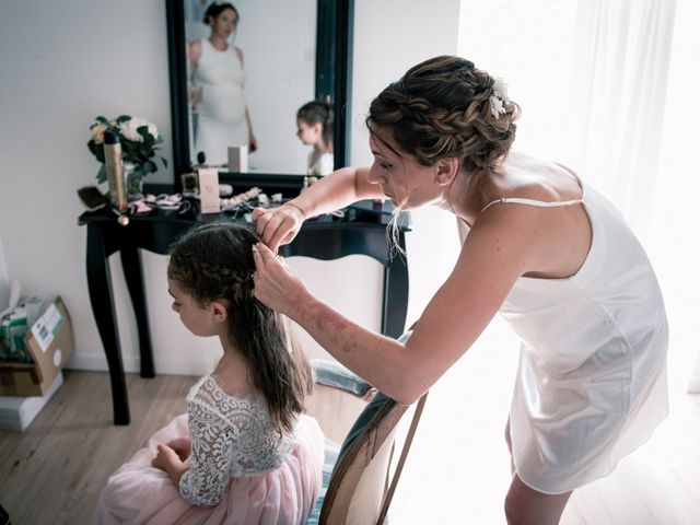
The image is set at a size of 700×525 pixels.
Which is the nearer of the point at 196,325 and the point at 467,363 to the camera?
the point at 196,325

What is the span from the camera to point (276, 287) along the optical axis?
38.3 inches

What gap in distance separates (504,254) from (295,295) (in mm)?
347

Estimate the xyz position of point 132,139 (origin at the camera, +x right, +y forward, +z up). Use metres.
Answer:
(-0.69, 1.83, 0.39)

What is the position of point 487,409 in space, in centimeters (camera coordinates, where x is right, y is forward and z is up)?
(54, 227, -58)

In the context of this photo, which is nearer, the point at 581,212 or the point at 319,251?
the point at 581,212

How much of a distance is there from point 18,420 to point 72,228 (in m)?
0.71

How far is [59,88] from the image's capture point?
1.96 meters

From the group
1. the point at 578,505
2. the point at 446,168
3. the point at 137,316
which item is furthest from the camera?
the point at 137,316

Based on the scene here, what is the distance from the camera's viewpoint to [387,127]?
0.99m

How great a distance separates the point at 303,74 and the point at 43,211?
109 centimetres

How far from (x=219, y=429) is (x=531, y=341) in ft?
2.20

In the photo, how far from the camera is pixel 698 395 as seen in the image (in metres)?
2.38

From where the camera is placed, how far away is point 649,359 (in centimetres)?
118

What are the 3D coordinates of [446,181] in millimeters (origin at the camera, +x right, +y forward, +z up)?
(173, 1031, 146)

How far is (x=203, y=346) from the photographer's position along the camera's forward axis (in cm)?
235

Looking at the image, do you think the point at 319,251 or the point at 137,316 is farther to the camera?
the point at 137,316

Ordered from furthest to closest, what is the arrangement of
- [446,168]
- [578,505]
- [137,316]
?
[137,316]
[578,505]
[446,168]

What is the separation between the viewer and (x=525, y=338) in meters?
1.25

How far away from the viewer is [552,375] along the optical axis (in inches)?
48.4

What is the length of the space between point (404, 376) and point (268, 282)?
0.28 meters

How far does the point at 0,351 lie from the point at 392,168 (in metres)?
1.70

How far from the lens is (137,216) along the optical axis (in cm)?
178
